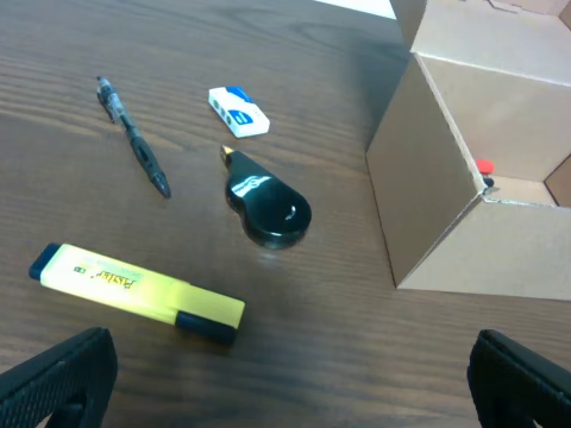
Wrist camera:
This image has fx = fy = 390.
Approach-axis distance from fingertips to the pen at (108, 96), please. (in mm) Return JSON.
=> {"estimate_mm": 246}
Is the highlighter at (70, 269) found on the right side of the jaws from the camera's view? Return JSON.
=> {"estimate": false}
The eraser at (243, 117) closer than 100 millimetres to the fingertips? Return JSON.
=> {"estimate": false}
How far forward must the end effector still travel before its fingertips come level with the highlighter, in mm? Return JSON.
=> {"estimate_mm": 101}
